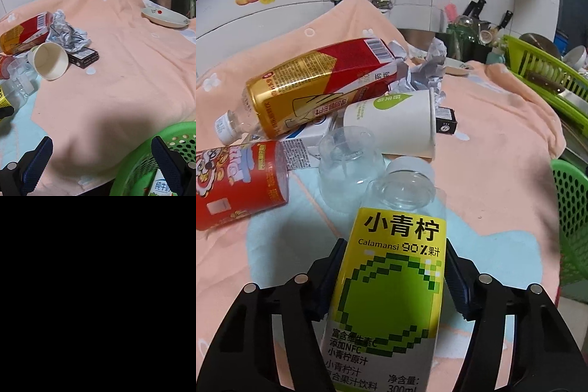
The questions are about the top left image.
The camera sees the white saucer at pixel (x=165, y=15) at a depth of 42.0 cm.
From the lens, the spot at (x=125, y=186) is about 15.8 cm away.
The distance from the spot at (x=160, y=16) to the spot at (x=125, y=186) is 55.0 cm.
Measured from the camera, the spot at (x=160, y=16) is 42.3 cm away.
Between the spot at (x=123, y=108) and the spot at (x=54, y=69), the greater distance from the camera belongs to the spot at (x=54, y=69).
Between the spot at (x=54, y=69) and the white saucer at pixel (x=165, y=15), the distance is 46.6 cm.
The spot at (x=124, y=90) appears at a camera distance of 21.4 cm.
